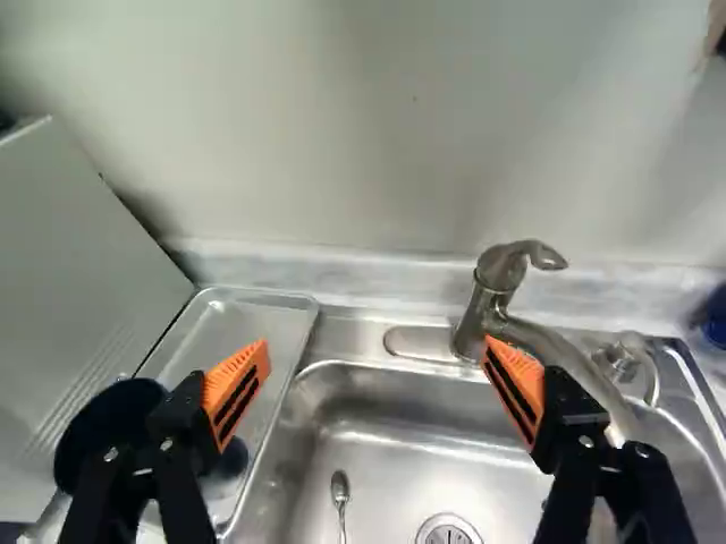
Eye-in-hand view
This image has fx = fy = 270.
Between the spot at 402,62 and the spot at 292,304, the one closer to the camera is the spot at 402,62.
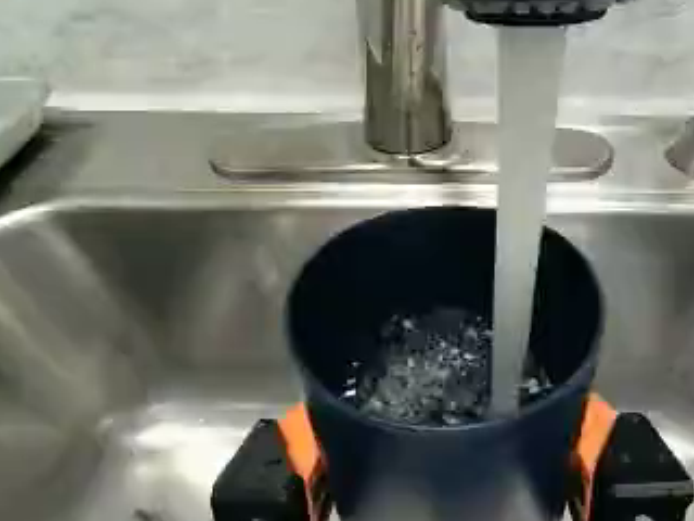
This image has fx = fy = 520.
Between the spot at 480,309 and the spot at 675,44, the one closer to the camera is the spot at 480,309.
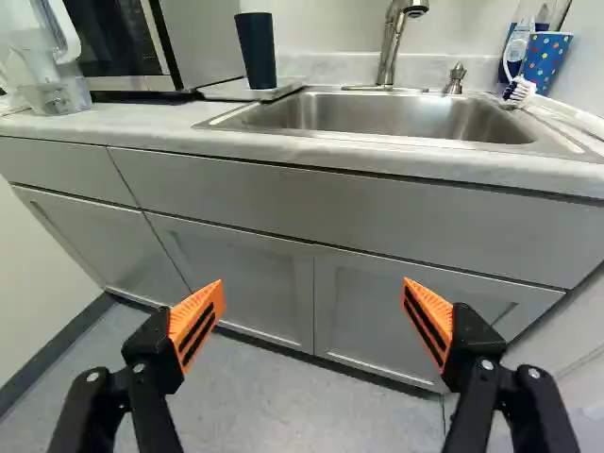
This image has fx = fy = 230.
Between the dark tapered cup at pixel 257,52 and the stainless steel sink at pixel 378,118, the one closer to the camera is the dark tapered cup.
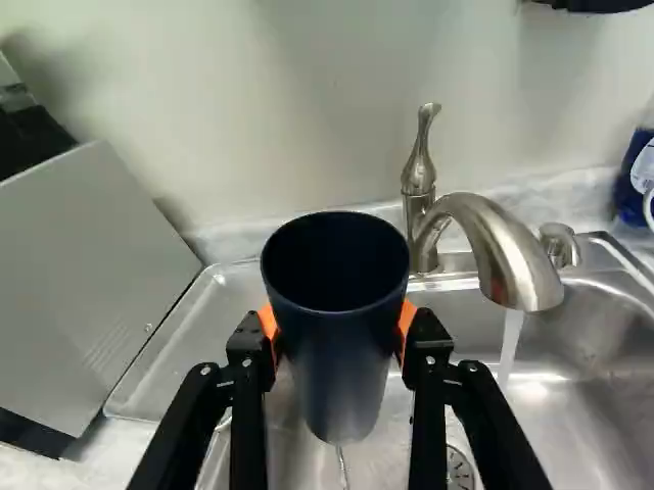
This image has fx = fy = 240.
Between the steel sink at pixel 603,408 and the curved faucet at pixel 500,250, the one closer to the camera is the curved faucet.
